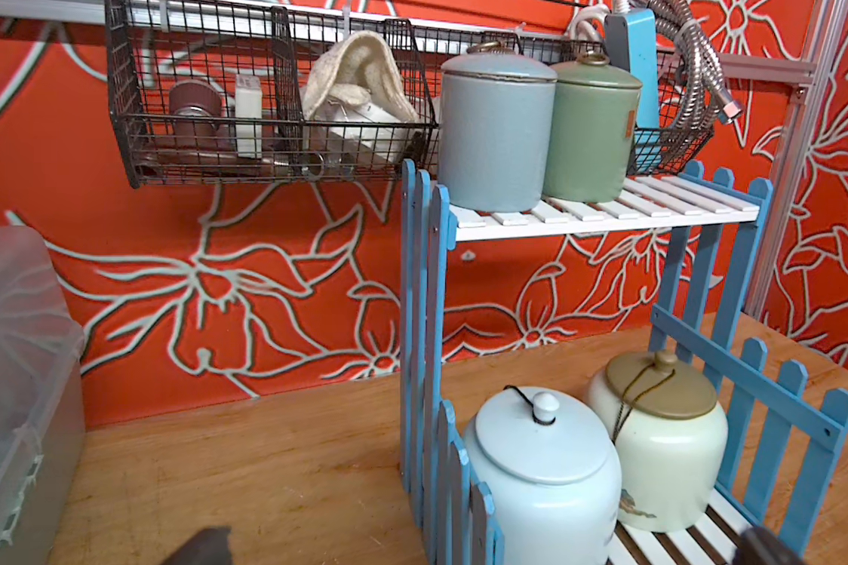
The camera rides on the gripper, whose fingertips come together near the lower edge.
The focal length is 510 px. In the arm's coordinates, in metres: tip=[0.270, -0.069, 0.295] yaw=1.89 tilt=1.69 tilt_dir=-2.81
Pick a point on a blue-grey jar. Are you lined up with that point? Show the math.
Blue-grey jar: pixel (495, 118)
Spot straight below the gripper: below the picture
Gap right in the picture ≈ 0.008 m
Gap up in the picture ≈ 0.254 m
Picture right, in the arm's axes = (cos(yaw), sin(yaw)) = (cos(1.89), sin(1.89)) = (-0.314, 0.949)
Picture up, in the arm's axes = (-sin(yaw), cos(yaw)) = (-0.949, -0.314)
Move = gap right × picture right + gap up × picture up = 0.008 × (-0.314, 0.949) + 0.254 × (-0.949, -0.314) = (-0.244, -0.072) m
Target = tip + move = (0.270, -0.069) + (-0.244, -0.072) = (0.026, -0.141) m
Length of the move = √((-0.244)² + (-0.072)²) = 0.254 m
Lined up (within 0.02 m)? 0.254 ≥ 0.02, so no
